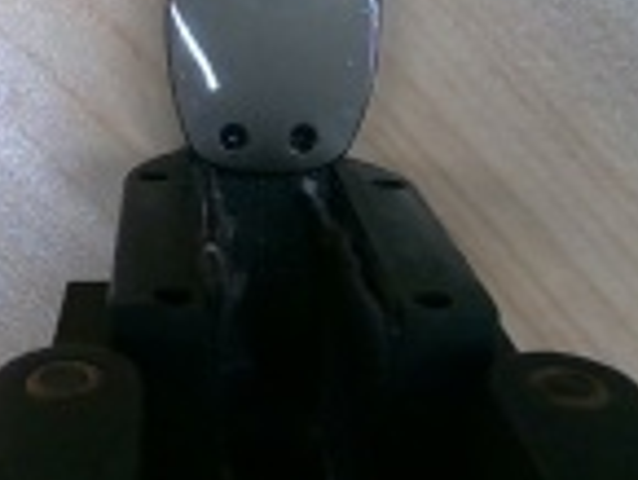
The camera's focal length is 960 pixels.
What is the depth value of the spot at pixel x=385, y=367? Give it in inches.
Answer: 2.9in
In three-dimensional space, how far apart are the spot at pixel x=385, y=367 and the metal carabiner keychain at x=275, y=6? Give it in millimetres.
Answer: 31mm
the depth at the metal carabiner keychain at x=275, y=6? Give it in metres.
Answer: 0.080m
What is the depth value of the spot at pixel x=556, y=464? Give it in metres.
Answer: 0.065m
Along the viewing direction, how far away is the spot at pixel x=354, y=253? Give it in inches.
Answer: 3.2in
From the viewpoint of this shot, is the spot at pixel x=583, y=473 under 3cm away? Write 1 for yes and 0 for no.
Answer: 0
